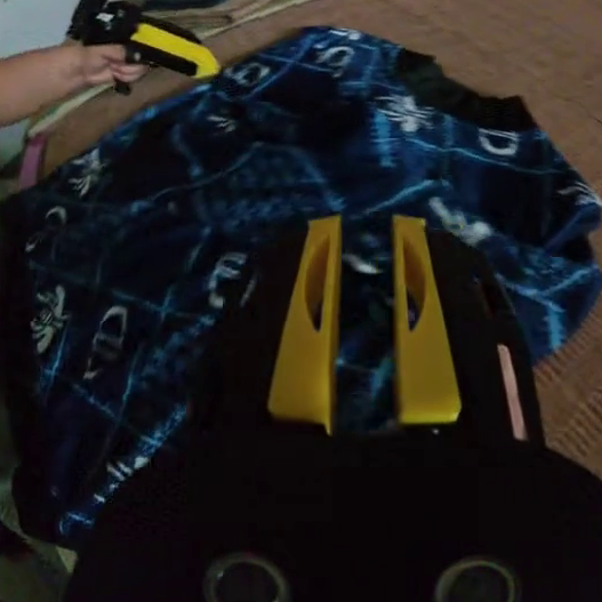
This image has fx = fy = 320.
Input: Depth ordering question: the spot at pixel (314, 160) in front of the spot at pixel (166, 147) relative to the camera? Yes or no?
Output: yes
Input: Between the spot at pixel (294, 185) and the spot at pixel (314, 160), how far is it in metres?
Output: 0.044
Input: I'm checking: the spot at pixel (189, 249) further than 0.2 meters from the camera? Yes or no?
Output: yes
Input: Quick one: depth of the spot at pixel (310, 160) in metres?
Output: 0.386
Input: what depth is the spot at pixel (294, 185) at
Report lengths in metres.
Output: 0.381
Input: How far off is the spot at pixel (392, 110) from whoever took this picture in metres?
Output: 0.386
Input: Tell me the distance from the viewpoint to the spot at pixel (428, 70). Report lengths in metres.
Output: 0.406
